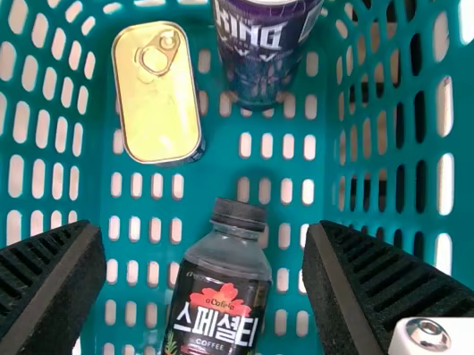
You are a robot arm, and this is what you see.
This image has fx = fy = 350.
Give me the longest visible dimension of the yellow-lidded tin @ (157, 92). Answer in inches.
4.0 in
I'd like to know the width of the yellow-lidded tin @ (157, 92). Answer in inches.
2.2 in
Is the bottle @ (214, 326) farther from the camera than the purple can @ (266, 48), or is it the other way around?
the bottle
